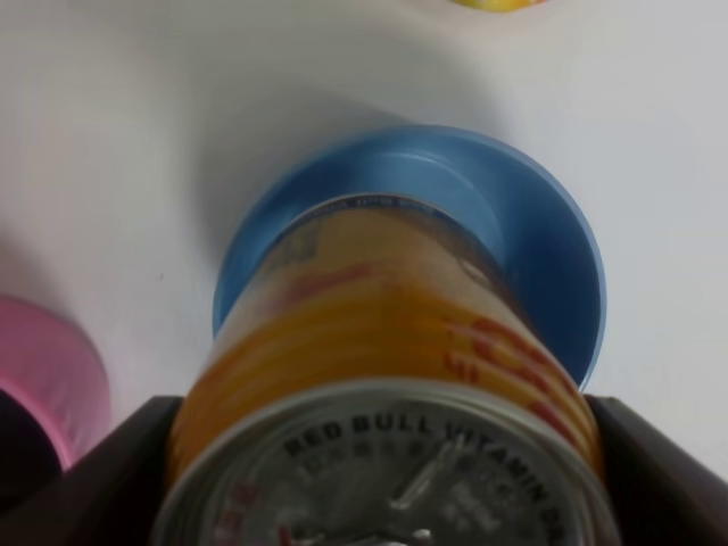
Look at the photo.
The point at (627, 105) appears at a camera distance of 24.7 centimeters.
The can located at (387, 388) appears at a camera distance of 7.5 centimeters.
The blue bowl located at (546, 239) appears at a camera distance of 22.2 centimeters.
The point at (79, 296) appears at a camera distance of 24.3 centimeters.
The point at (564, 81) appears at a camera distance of 24.2 centimeters.
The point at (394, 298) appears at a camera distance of 9.1 centimeters.
